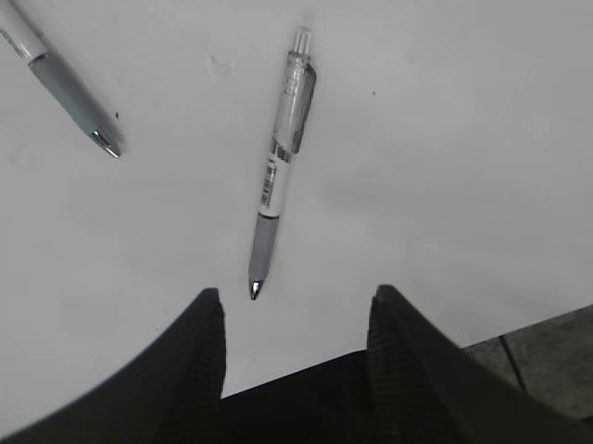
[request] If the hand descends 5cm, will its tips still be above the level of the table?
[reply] yes
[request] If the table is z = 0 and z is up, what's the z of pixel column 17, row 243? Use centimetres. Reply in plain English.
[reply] It's 0.0cm up.
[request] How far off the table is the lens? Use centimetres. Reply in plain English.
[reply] It's 23.0cm up.
